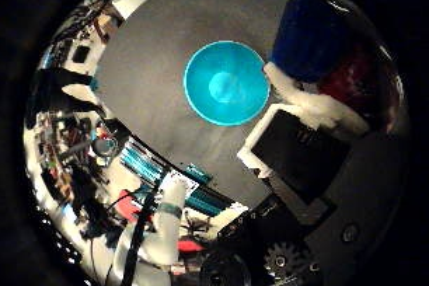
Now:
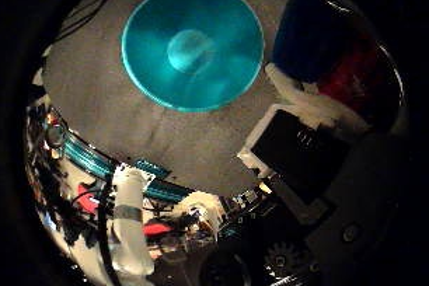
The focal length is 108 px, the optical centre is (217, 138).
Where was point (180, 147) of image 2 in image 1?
[220, 157]
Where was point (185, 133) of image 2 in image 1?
[224, 145]
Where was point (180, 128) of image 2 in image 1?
[220, 141]
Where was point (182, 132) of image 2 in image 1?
[222, 144]
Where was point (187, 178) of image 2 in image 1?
[224, 184]
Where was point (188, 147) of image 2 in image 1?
[226, 157]
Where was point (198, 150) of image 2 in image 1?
[234, 159]
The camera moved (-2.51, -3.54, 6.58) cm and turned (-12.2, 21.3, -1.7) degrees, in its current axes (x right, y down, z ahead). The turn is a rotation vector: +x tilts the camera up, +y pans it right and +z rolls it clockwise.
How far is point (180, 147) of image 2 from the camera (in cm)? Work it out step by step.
Same point in image 1: (220, 157)
Lens distortion: small
With the camera's turn undone = (220, 157) rotated by (12.2, -21.3, 1.7) degrees = (178, 133)
Disparity in y = 133 − 147 = -14 px
Pixels from centre = 133 − 138 = -5 px
Depth = (focal length × move down − pixels from centre × move ahead) / disparity = (108 × (-3.54) − (-5) × 6.58) / (-14) = (-382.32 − (-32.9)) / (-14) = -349.42 / (-14) = 25.0 cm
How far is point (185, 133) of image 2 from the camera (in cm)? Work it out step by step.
Same point in image 1: (224, 145)
Lens distortion: small
With the camera's turn undone = (224, 145) rotated by (12.2, -21.3, 1.7) degrees = (183, 121)
Disparity in y = 121 − 133 = -12 px
Pixels from centre = 121 − 138 = -17 px
Depth = (focal length × move down − pixels from centre × move ahead) / disparity = (108 × (-3.54) − (-17) × 6.58) / (-12) = (-382.32 − (-111.86)) / (-12) = -270.46 / (-12) = 22.5 cm
